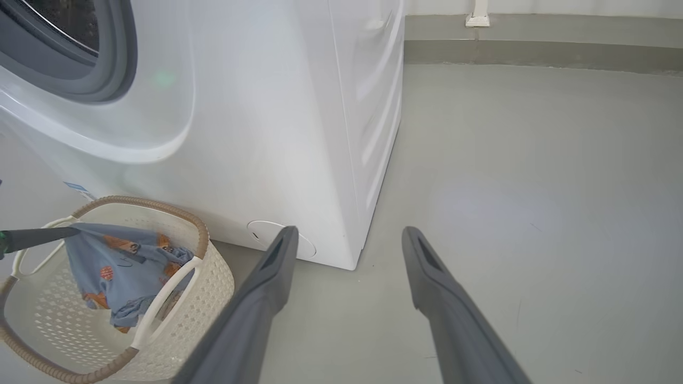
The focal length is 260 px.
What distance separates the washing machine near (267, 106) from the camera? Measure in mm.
202 mm
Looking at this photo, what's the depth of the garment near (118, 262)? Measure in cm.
39.6 cm
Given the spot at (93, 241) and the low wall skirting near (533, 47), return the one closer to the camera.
the spot at (93, 241)
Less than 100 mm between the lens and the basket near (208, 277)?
no
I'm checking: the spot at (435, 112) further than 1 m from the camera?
no
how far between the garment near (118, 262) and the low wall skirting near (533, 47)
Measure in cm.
108.9 cm
